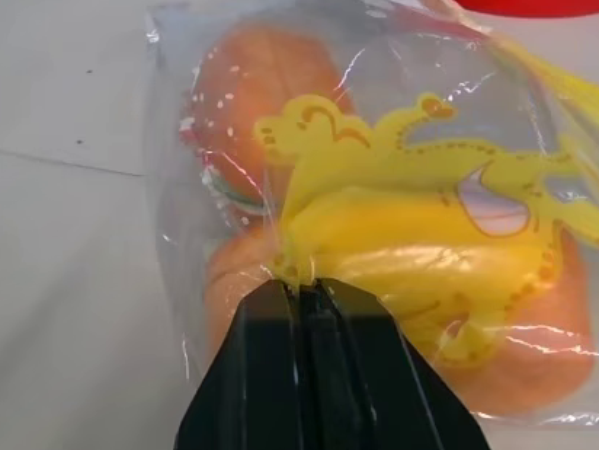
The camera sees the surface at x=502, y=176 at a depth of 0.126 m.
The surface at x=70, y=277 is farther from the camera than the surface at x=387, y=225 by 0.044 m.
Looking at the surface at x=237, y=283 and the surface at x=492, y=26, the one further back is the surface at x=492, y=26.
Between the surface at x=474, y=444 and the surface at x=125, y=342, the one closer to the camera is the surface at x=474, y=444.
